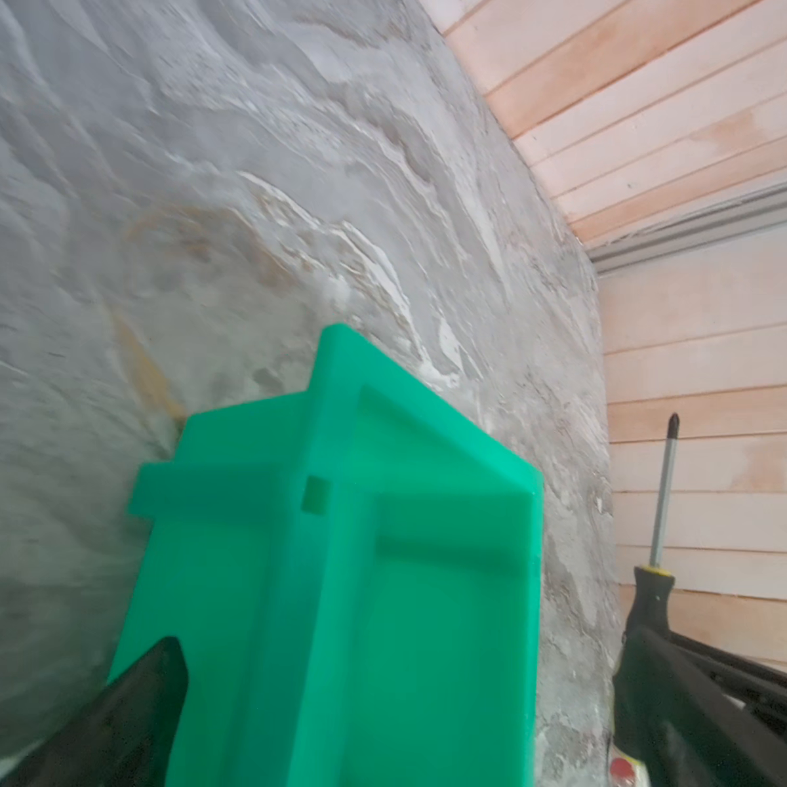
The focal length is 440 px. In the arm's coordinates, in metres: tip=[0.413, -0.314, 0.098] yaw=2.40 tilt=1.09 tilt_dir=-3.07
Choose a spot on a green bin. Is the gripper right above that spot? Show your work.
Green bin: at (340, 578)
Spot straight below the gripper: (201, 612)
Gap right in the image ≈ 0.053 m
Gap up in the image ≈ 0.005 m
Image right, in the arm's axes = (cos(yaw), sin(yaw)) = (cos(2.40), sin(2.40)) = (-0.737, 0.675)
Image up, in the arm's axes = (-sin(yaw), cos(yaw)) = (-0.675, -0.737)
Move = gap right * image right + gap up * image up = 0.053 * (-0.737, 0.675) + 0.005 * (-0.675, -0.737) = (-0.042, 0.032) m
Target = tip + move = (0.413, -0.314) + (-0.042, 0.032) = (0.371, -0.282) m
Length of the move = sqrt((-0.042)^2 + 0.032^2) = 0.053 m
Lined up (within 0.02 m)? 0.053 >= 0.02, so no
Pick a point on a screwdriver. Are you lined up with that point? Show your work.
Screwdriver: at (654, 580)
Spot straight below the gripper: (201, 612)
Gap right in the image ≈ 0.173 m
Gap up in the image ≈ -0.002 m
Image right, in the arm's axes = (cos(yaw), sin(yaw)) = (cos(2.40), sin(2.40)) = (-0.737, 0.675)
Image up, in the arm's axes = (-sin(yaw), cos(yaw)) = (-0.675, -0.737)
Move = gap right * image right + gap up * image up = 0.173 * (-0.737, 0.675) + (-0.002) * (-0.675, -0.737) = (-0.126, 0.118) m
Target = tip + move = (0.413, -0.314) + (-0.126, 0.118) = (0.287, -0.196) m
Length of the move = sqrt((-0.126)^2 + 0.118^2) = 0.173 m
Lined up (within 0.02 m)? 0.173 >= 0.02, so no
